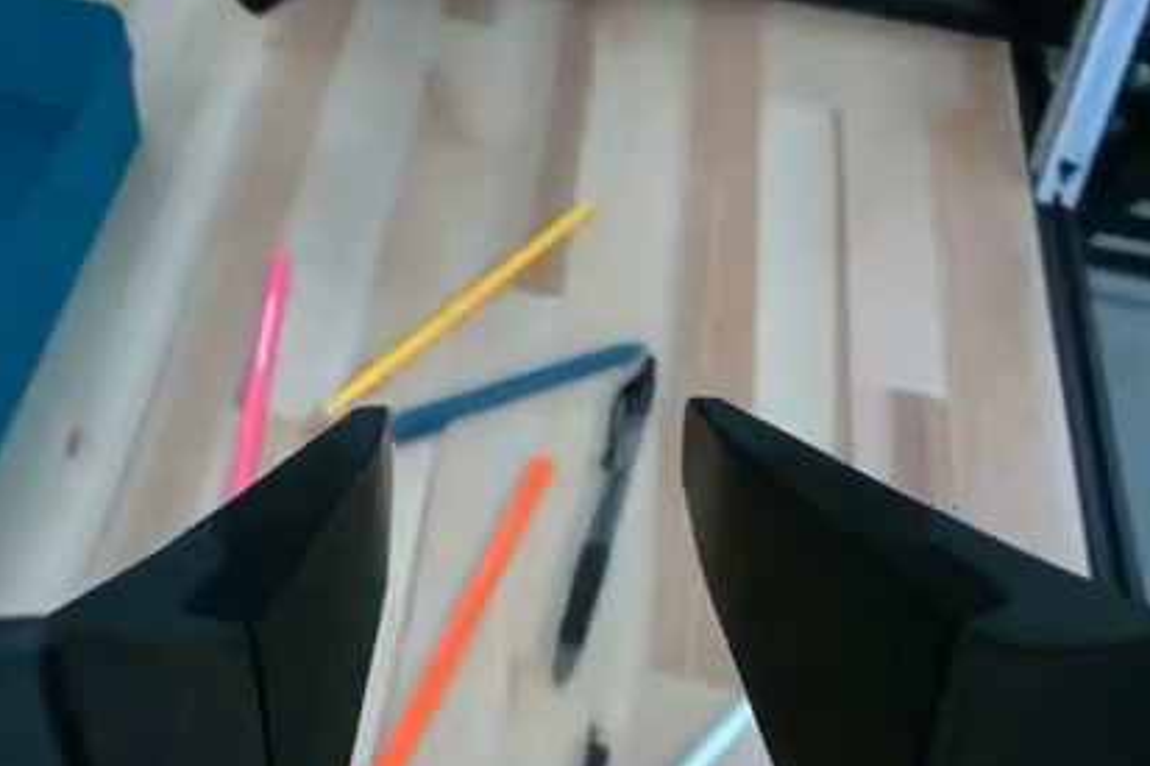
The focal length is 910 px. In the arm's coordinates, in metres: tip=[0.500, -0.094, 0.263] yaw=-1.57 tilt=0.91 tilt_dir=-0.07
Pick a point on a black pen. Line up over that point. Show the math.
Black pen: at (627, 413)
Going straight down, the gripper lands at: (418, 711)
Offset right in the picture ≈ 0.087 m
Offset up in the picture ≈ 0.117 m
Picture right, in the arm's axes = (cos(yaw), sin(yaw)) = (cos(-1.57), sin(-1.57)) = (0.001, -1.000)
Picture up, in the arm's axes = (-sin(yaw), cos(yaw)) = (1.000, 0.001)
Move = offset right × picture right + offset up × picture up = 0.087 × (0.001, -1.000) + 0.117 × (1.000, 0.001) = (0.117, -0.087) m
Target = tip + move = (0.500, -0.094) + (0.117, -0.087) = (0.617, -0.181) m
Length of the move = √(0.117² + (-0.087)²) = 0.146 m
Lined up before the move (within 0.02 m)? 0.146 ≥ 0.02, so no
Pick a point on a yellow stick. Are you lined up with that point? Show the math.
Yellow stick: at (485, 288)
Going straight down, the gripper lands at: (418, 711)
Offset right in the picture ≈ 0.027 m
Offset up in the picture ≈ 0.175 m
Picture right, in the arm's axes = (cos(yaw), sin(yaw)) = (cos(-1.57), sin(-1.57)) = (0.001, -1.000)
Picture up, in the arm's axes = (-sin(yaw), cos(yaw)) = (1.000, 0.001)
Move = offset right × picture right + offset up × picture up = 0.027 × (0.001, -1.000) + 0.175 × (1.000, 0.001) = (0.175, -0.027) m
Target = tip + move = (0.500, -0.094) + (0.175, -0.027) = (0.675, -0.121) m
Length of the move = √(0.175² + (-0.027)²) = 0.177 m
Lined up (within 0.02 m)? 0.177 ≥ 0.02, so no
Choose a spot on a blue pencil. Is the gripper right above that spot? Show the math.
Blue pencil: at (430, 416)
Going straight down, the gripper lands at: (418, 711)
Offset right in the picture ≈ 0.003 m
Offset up in the picture ≈ 0.113 m
Picture right, in the arm's axes = (cos(yaw), sin(yaw)) = (cos(-1.57), sin(-1.57)) = (0.001, -1.000)
Picture up, in the arm's axes = (-sin(yaw), cos(yaw)) = (1.000, 0.001)
Move = offset right × picture right + offset up × picture up = 0.003 × (0.001, -1.000) + 0.113 × (1.000, 0.001) = (0.113, -0.003) m
Target = tip + move = (0.500, -0.094) + (0.113, -0.003) = (0.613, -0.097) m
Length of the move = √(0.113² + (-0.003)²) = 0.113 m
Lined up (within 0.02 m)? 0.113 ≥ 0.02, so no
